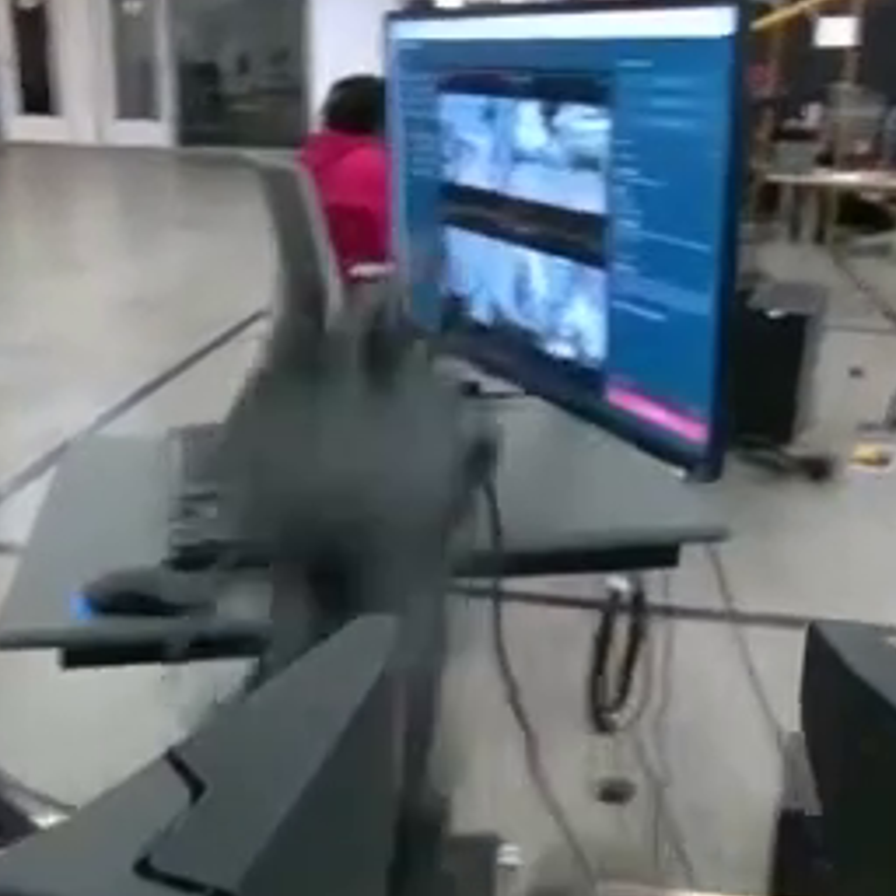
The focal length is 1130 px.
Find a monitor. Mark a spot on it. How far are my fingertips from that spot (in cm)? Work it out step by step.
Where the fingertips would meet: at (607, 658), depth ≈ 10.9 cm
Monitor: at (561, 103), depth ≈ 115.4 cm
Forward = object depth - fingertip depth = 115.4 - 10.9 = 104.5 cm
Right of the fingertips ≈ 5.5 cm
Down from the fingertips ≈ -39.0 cm
Total distance = √(forward² + right² + down²) = √(104.5² + 5.5² + (-39.0)²) = 111.7 cm
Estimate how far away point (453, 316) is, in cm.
145.4
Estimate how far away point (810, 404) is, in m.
4.396
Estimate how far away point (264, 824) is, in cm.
6.5
